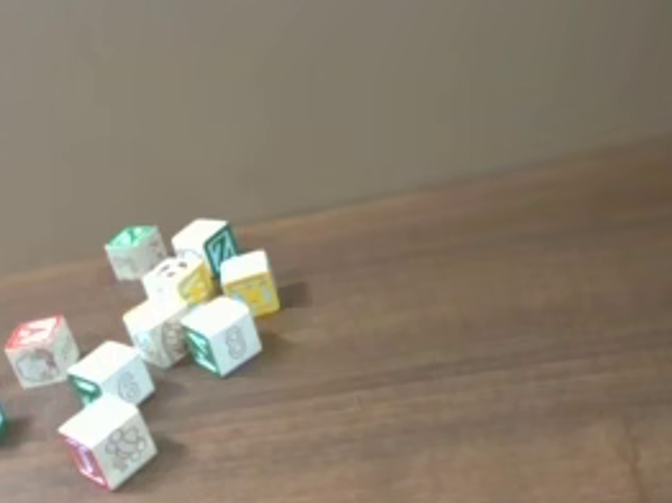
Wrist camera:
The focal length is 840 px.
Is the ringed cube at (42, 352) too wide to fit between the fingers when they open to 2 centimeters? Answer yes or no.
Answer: yes
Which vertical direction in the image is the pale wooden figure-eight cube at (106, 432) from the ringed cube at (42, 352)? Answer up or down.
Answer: down
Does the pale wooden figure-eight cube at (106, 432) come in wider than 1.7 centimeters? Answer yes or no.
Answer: yes
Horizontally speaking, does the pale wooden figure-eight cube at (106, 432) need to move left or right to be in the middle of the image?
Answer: right
